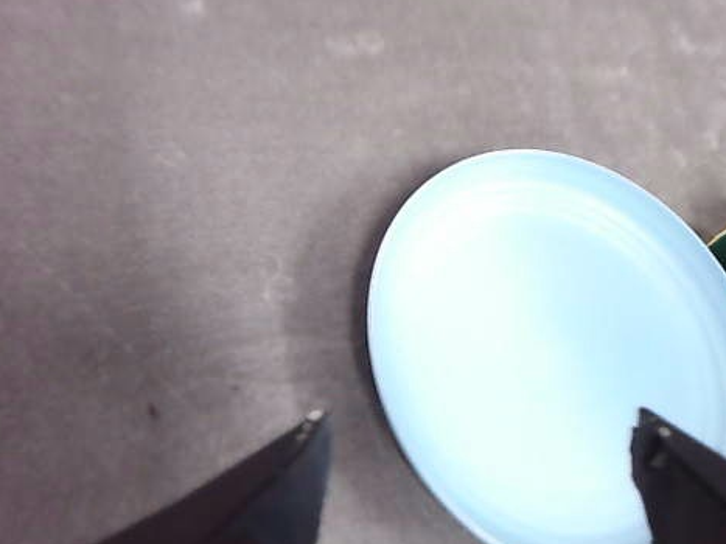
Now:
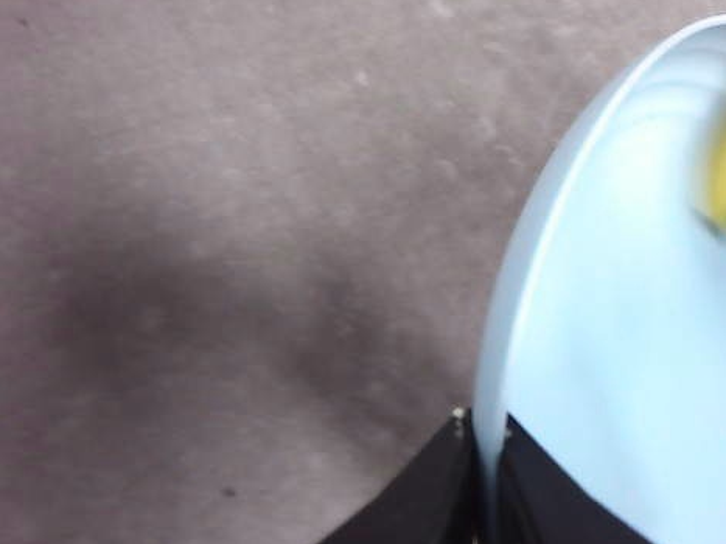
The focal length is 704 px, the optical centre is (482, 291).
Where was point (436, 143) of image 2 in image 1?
[675, 139]
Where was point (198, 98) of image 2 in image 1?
[510, 46]
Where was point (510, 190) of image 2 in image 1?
out of view
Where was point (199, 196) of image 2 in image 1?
[503, 115]
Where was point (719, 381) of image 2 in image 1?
out of view
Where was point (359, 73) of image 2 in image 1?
[626, 70]
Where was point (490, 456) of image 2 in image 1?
on the gripper
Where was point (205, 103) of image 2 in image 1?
[515, 52]
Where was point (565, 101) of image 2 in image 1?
out of view
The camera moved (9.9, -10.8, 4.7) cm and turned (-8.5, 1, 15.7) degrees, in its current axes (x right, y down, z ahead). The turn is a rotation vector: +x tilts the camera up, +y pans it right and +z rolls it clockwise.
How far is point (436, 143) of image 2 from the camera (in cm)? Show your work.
In image 1: (675, 139)
Lens distortion: small
Without the rotation = (675, 139) rotated by (8.5, -1, -15.7) degrees = (606, -21)
Shift in x = 606 - 436 = 170 px
Pixels from centre = 606 - 482 = 124 px
Depth = (focal length × move right - pixels from centre × move ahead) / shift = (704 × 9.9 - 124 × 4.7) / 170 = (6969.6 - 582.8) / 170 = 6386.8 / 170 = 37.6 cm
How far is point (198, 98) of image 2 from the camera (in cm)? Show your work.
In image 1: (510, 46)
Lens distortion: small
Without the rotation = (510, 46) rotated by (8.5, -1, -15.7) degrees = (413, -74)
Shift in x = 413 - 198 = 215 px
Pixels from centre = 413 - 482 = -69 px
Depth = (focal length × move right - pixels from centre × move ahead) / shift = (704 × 9.9 - (-69) × 4.7) / 215 = (6969.6 - (-324.3)) / 215 = 7293.9 / 215 = 33.9 cm
